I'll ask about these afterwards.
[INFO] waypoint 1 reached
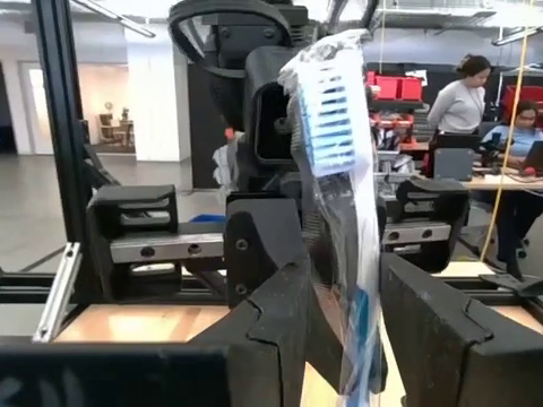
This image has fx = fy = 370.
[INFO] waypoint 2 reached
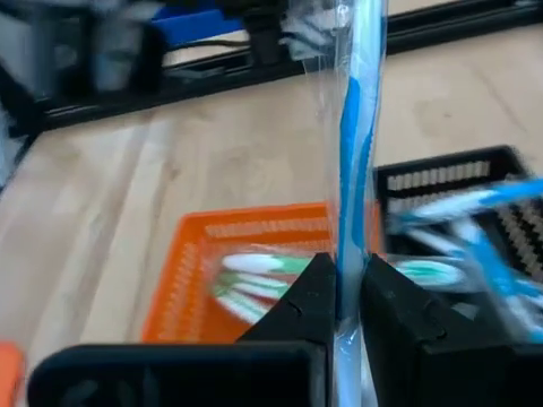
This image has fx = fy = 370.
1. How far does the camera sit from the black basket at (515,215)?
0.25 meters.
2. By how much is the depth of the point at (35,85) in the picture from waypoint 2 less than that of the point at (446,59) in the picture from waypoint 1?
4.28 meters.
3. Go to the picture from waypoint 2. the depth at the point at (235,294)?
0.27 meters.
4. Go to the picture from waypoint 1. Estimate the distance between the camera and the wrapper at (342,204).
0.10 meters.
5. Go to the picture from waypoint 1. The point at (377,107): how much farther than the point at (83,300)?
1.42 meters.
